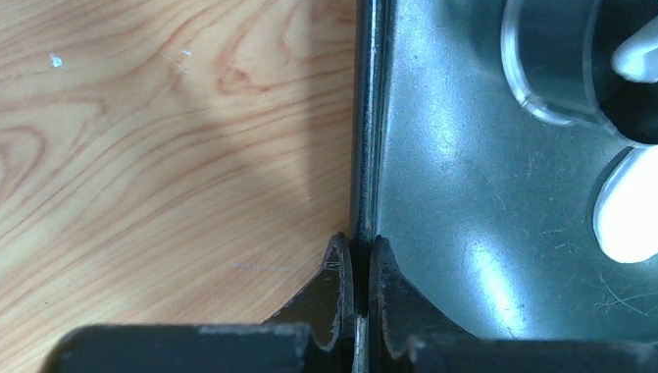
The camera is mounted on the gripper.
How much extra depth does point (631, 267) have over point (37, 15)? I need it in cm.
~7.6 cm
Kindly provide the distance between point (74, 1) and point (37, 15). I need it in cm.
~0.9 cm
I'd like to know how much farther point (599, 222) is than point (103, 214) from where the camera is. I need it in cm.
~3.6 cm
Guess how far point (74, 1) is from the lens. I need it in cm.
~11.1 cm
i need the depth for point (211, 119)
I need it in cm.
~12.8 cm
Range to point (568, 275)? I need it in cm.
~17.9 cm
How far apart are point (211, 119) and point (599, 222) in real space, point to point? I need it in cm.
~15.8 cm
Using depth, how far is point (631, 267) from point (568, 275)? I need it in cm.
~3.6 cm
